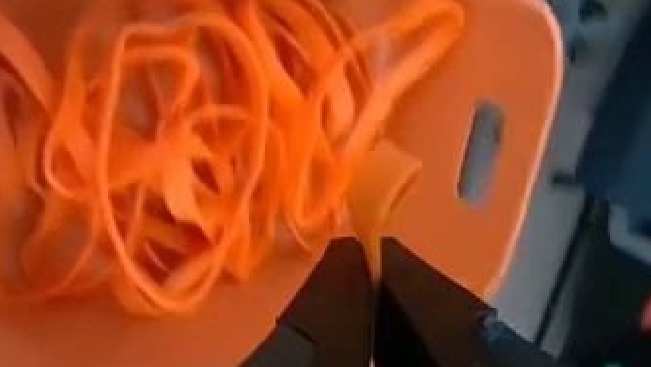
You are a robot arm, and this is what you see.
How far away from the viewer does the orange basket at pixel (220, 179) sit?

Approximately 164 millimetres

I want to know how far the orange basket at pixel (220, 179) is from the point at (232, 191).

Approximately 5 millimetres

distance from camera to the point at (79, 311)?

Approximately 164 millimetres

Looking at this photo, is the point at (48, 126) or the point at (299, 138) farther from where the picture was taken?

The point at (299, 138)

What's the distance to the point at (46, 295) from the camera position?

Approximately 160 millimetres

